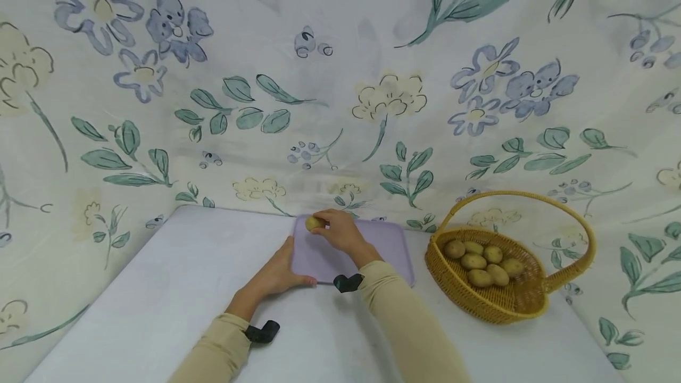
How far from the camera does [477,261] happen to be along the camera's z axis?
60.9 cm

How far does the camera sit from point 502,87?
1.454 ft

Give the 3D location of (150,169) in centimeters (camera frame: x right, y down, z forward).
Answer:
(-40.7, -5.2, 52.2)

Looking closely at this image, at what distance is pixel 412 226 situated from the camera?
0.722m

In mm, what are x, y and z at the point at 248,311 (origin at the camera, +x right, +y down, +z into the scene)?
(-166, 224, 425)

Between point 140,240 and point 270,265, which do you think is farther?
point 140,240

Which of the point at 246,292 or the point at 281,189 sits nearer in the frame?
the point at 246,292

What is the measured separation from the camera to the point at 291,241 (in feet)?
1.924

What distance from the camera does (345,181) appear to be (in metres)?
0.607

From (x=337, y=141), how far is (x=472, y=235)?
0.447m

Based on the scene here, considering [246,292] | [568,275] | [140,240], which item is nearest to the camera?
[246,292]

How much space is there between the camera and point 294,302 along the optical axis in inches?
19.80

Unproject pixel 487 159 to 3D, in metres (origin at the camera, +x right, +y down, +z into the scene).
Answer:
(0.297, -0.077, 0.539)

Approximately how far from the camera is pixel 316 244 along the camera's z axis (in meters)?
0.628

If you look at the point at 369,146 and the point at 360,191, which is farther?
the point at 360,191

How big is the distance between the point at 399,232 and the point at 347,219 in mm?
272

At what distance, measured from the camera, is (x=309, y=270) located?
569mm

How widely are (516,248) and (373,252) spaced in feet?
1.313

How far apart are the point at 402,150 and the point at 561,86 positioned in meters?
0.289

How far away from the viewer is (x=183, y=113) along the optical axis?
1.638ft

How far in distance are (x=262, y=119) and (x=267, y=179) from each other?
0.175 metres

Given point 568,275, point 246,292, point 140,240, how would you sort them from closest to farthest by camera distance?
point 246,292 → point 568,275 → point 140,240

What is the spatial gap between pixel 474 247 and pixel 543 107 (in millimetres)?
373
